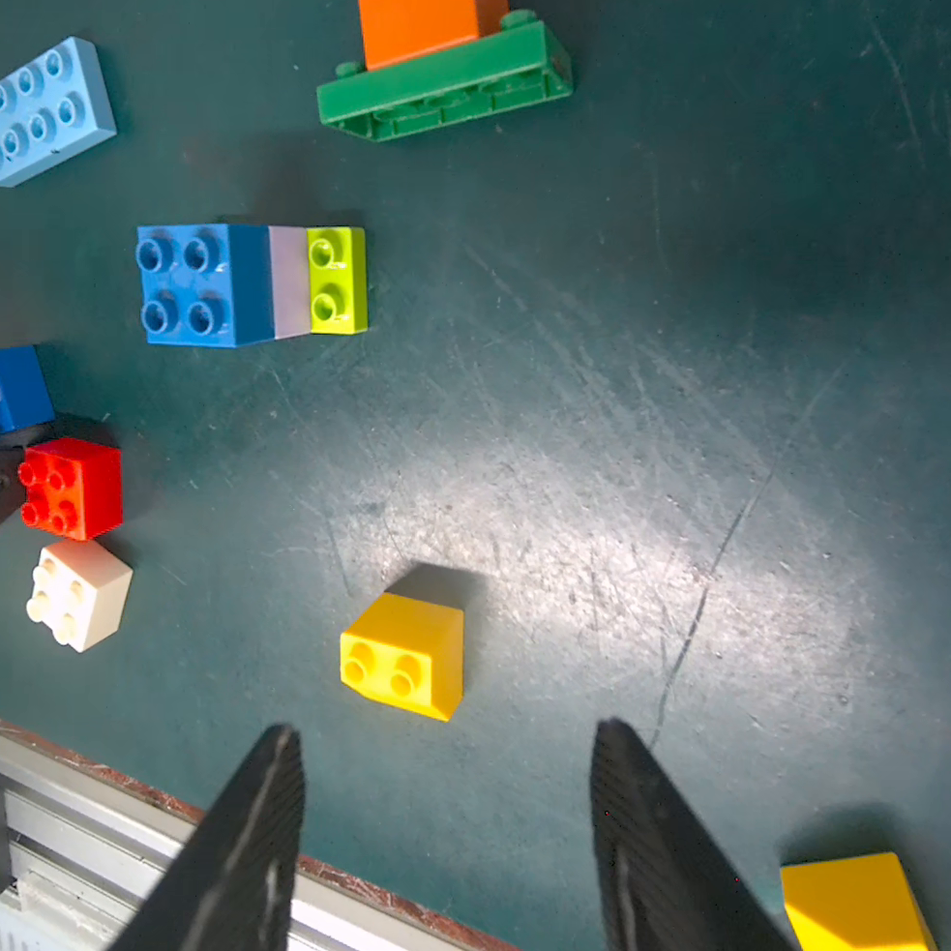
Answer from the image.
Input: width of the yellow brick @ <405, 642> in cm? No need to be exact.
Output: ~4cm
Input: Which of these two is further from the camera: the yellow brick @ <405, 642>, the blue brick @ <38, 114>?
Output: The blue brick
